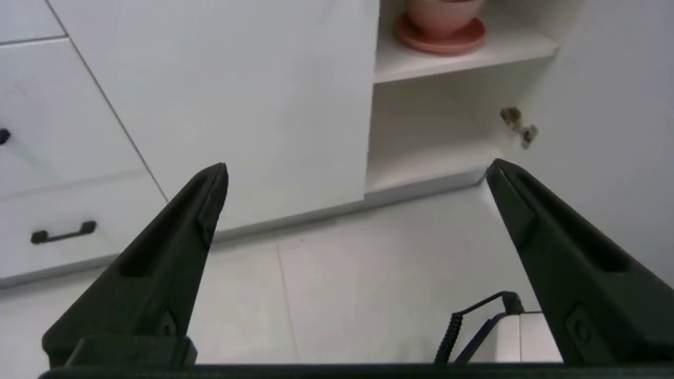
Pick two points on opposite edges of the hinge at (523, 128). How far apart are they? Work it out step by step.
True size ≈ 9.6 cm
Endpoints: (508, 107), (532, 140)
Size in the image = √((532 - 508)² + (140 - 107)²) = 41 px
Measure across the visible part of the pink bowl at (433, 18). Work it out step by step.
True size ≈ 10.9 cm
Endpoints: (411, 18), (472, 18)
Size in the image = 472 - 411 = 61 px
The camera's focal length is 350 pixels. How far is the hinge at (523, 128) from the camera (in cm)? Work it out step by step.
Distance from the camera = focal length · true size / size in the image = 350 · 9.6 / 41 = 82.0 cm
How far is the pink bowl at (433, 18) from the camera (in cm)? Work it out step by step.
Distance from the camera = focal length · true size / size in the image = 350 · 10.9 / 61 = 62.5 cm
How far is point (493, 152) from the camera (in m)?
0.86
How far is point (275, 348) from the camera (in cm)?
68.7
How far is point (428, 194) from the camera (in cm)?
93.7
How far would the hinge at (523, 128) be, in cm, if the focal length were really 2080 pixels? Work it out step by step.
Distance from the camera = focal length · true size / size in the image = 2080 · 9.6 / 41 = 487.0 cm
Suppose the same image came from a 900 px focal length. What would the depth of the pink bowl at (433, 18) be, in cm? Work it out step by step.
Distance from the camera = focal length · true size / size in the image = 900 · 10.9 / 61 = 160.8 cm
